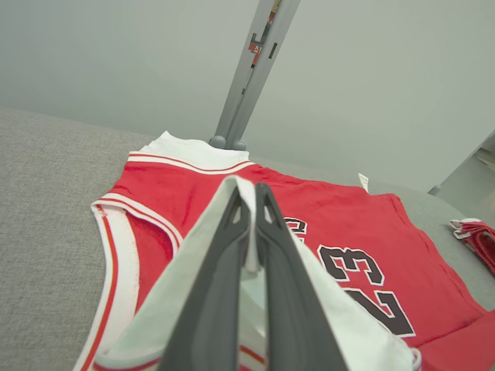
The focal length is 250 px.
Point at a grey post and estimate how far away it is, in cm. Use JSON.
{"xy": [250, 72], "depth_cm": 59.0}
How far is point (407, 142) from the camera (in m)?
0.858
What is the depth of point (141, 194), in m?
0.234
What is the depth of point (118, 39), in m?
0.487
